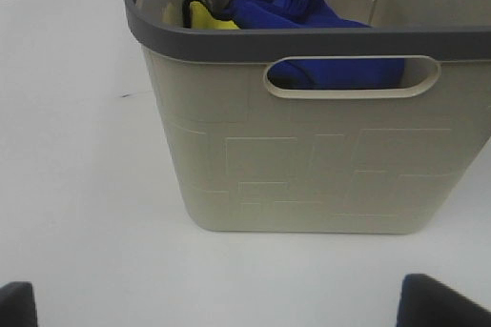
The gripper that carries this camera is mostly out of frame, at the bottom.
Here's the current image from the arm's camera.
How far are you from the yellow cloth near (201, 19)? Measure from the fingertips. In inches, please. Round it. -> 15 inches.
